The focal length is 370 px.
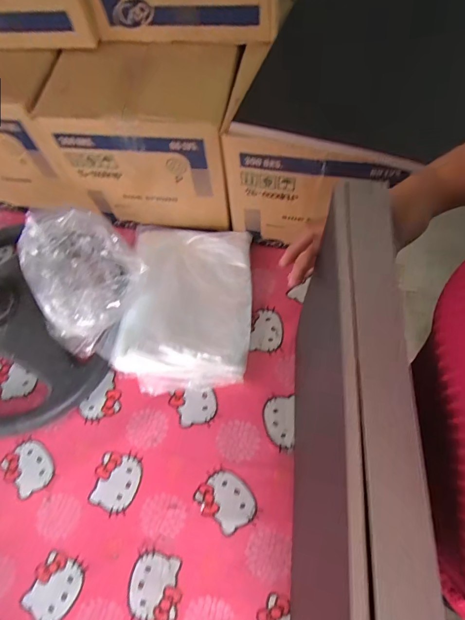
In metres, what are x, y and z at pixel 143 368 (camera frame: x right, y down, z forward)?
(-0.149, 0.098, 0.622)

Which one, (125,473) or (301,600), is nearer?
(301,600)

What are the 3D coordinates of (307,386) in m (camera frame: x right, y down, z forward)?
(0.116, 0.118, 0.577)

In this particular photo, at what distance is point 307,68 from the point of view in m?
0.82

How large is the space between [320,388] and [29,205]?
26.07 inches

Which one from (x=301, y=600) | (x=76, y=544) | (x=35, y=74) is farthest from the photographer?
(x=35, y=74)

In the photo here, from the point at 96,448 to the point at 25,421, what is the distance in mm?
120

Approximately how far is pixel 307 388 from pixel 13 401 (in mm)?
489

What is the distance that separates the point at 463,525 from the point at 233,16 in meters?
0.65

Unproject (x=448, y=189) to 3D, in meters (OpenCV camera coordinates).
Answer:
(0.201, -0.112, 0.346)

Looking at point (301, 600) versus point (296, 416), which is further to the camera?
point (296, 416)

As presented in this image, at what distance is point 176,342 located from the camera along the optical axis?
2.070ft

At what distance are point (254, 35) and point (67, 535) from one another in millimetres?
787

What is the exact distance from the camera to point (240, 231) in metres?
0.70

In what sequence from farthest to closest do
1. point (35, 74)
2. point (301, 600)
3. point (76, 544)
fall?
point (35, 74)
point (76, 544)
point (301, 600)

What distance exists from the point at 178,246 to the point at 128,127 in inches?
8.99

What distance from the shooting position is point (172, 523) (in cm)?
54.6

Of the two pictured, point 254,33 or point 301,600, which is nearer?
point 301,600

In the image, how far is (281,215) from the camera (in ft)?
2.05

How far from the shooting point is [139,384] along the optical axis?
2.041 feet

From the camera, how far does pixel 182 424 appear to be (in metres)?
0.60

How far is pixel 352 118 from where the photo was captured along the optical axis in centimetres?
105.6

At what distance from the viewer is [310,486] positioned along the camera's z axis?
0.54 m
